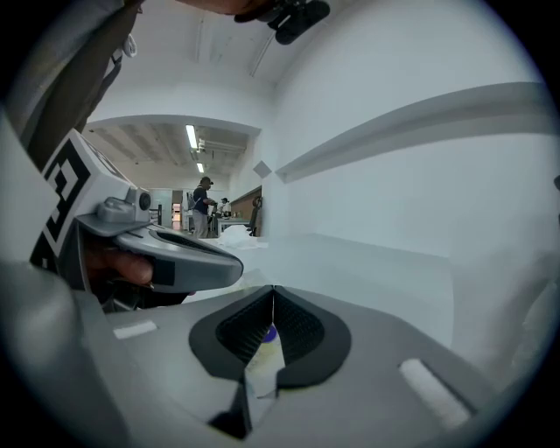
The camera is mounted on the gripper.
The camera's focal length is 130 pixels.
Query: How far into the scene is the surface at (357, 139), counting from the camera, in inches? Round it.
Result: 31 in.
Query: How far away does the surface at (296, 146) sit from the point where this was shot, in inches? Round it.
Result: 49 in.
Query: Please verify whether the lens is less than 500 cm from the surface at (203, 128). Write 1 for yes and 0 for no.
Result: 1
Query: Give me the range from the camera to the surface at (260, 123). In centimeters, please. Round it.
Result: 162 cm.
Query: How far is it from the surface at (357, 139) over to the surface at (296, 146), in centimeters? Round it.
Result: 64 cm.
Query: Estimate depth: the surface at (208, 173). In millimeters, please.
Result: 4867 mm.
